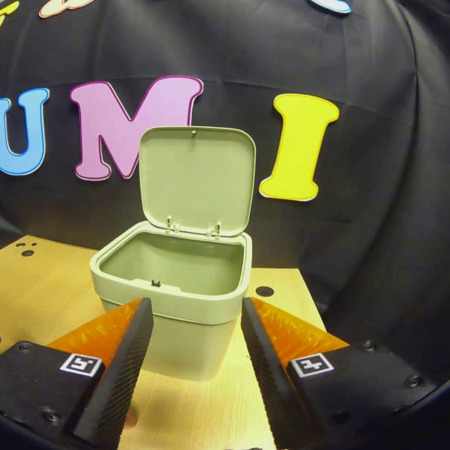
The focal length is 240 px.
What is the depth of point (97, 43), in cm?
44.3
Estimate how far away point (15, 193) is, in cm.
66.6
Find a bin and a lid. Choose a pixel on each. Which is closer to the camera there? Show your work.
Bin: pixel (167, 297), depth ≈ 23.0 cm
Lid: pixel (197, 179), depth ≈ 37.8 cm
Depths: 23.0 < 37.8
Closer: bin
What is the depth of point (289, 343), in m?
0.085
